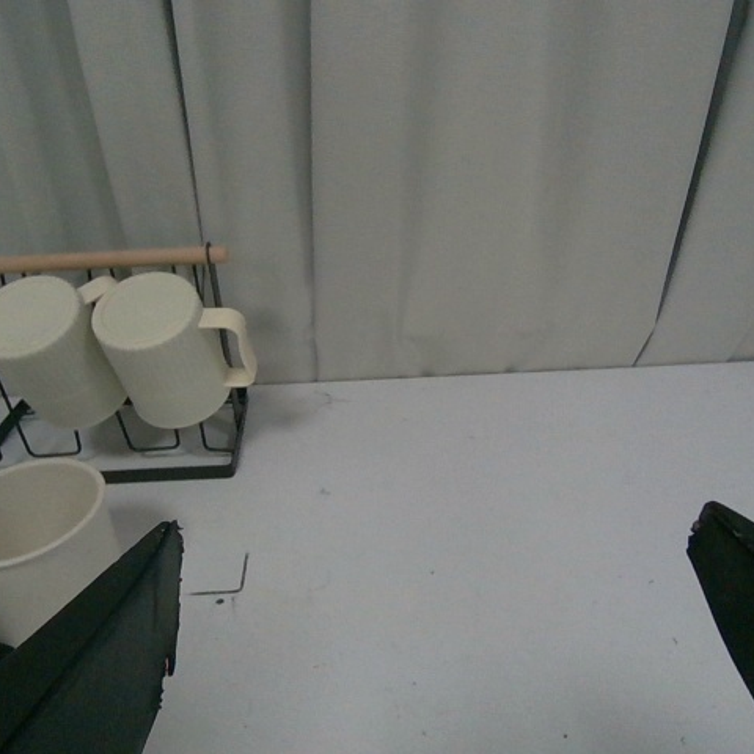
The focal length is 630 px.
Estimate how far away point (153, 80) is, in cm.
45.5
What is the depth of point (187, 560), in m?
0.440
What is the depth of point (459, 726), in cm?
33.3
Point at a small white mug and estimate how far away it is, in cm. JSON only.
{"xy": [33, 333], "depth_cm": 41.4}
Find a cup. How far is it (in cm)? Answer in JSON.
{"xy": [25, 538], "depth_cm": 41.1}
